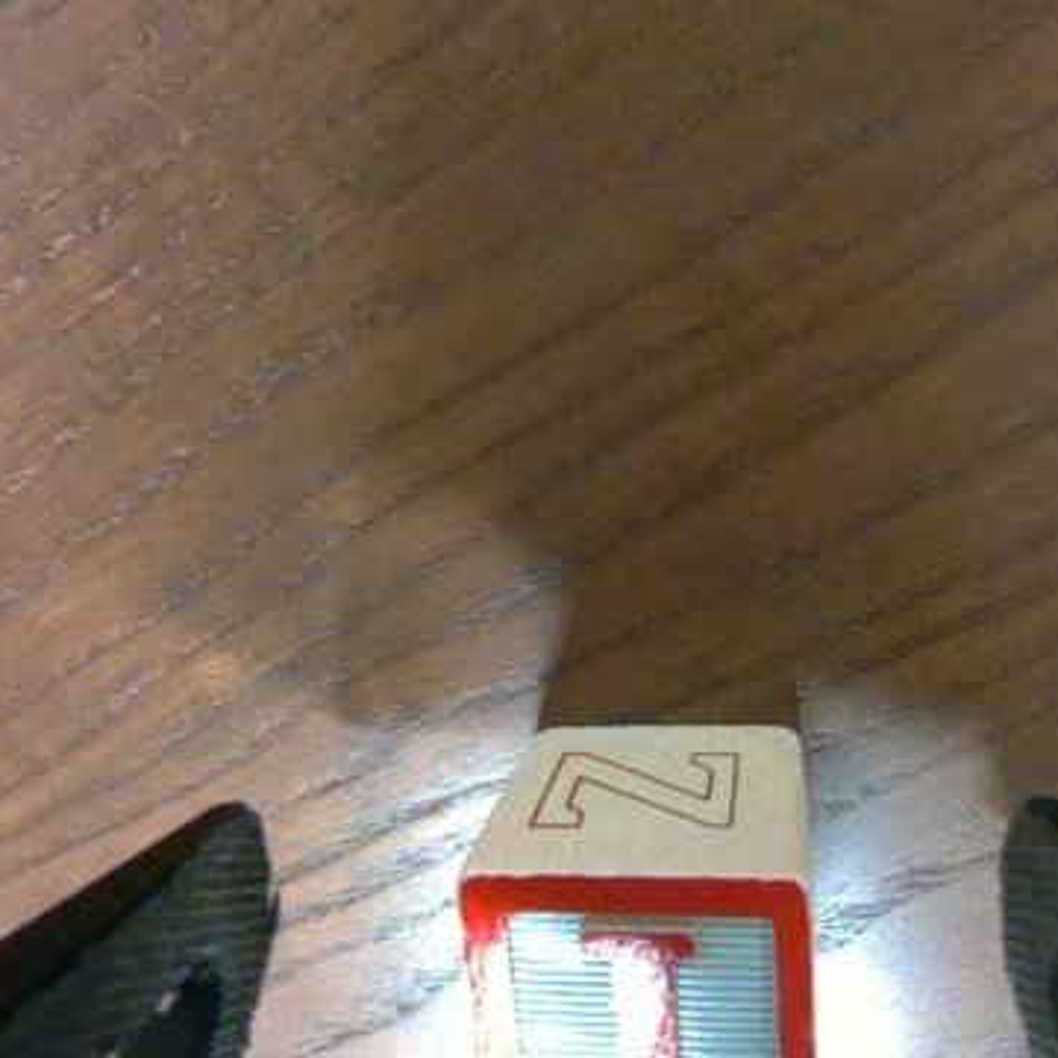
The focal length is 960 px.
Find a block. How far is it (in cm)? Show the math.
Location: (636, 871)
Endpoints: (459, 891), (809, 891)
Size in the image = 809 - 459 = 350 px
Physical size ≈ 2.9 cm
Distance = focal length · physical size / size in the image = 960 · 2.9 / 350 = 8.0 cm
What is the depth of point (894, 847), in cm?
10.4
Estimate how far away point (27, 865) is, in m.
0.12
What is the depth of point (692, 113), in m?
0.09
